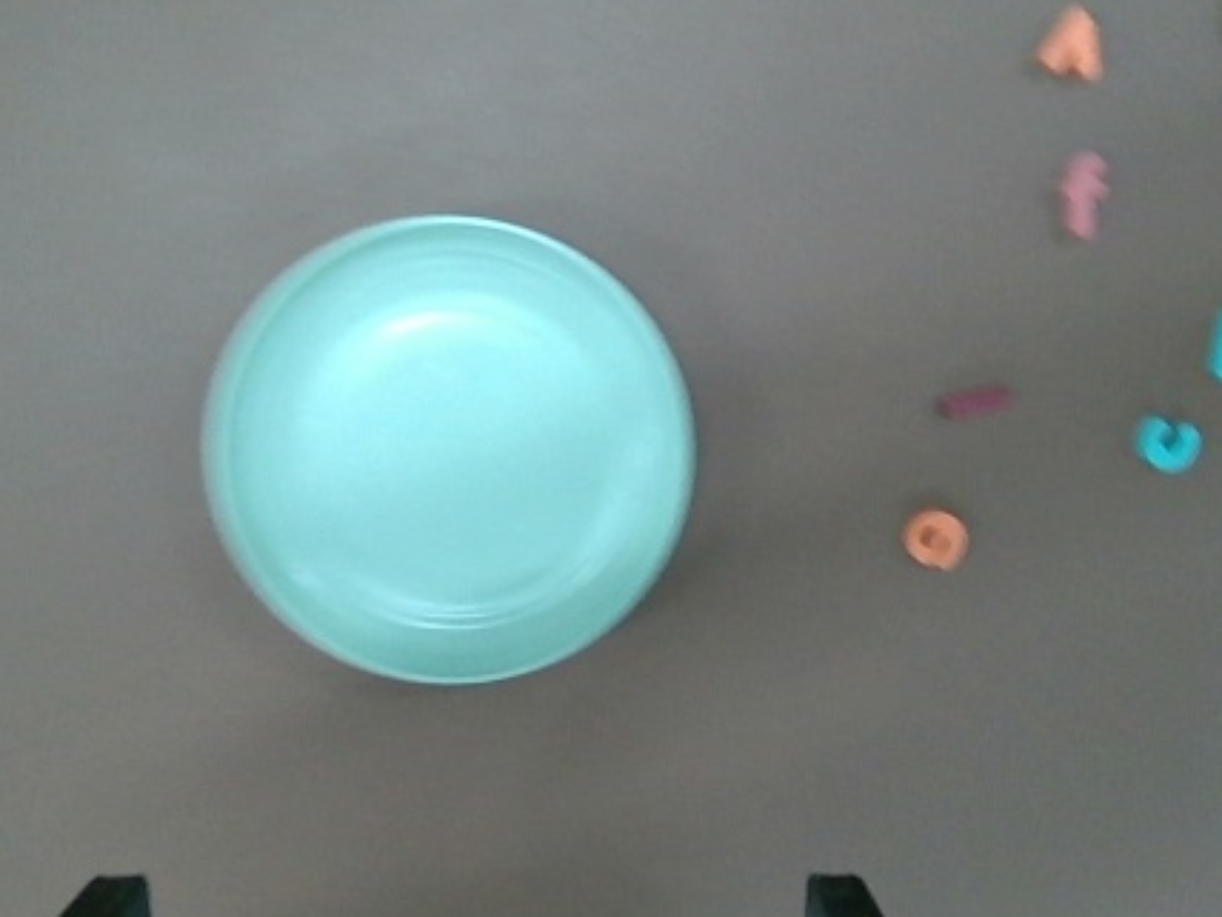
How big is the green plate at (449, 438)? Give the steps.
Physical span ≈ 20.3 cm
Edges: (204, 449), (692, 449)
Span in the image = 692 − 204 = 488 px
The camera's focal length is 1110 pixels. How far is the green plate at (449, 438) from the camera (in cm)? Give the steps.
Depth = focal length × physical span ÷ span in the image = 1110 × 20.3 ÷ 488 = 46.2 cm
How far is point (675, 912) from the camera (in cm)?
53.4
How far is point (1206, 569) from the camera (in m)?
0.510
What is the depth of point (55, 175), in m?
0.453
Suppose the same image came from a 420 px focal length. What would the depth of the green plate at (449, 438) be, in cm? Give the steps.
Depth = focal length × physical span ÷ span in the image = 420 × 20.3 ÷ 488 = 17.5 cm
